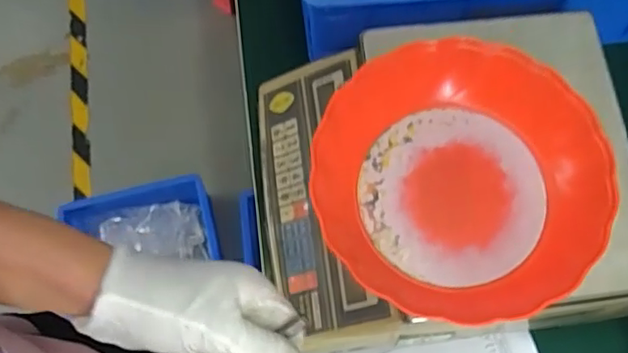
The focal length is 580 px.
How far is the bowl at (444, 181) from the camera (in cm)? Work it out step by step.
Opposite edges: (309, 181), (617, 181)
Actual span: about 23.2 cm
Span in the image = 617 - 309 = 308 px
Distance = focal length * actual span / span in the image = 580 * 23.2 / 308 = 43.7 cm
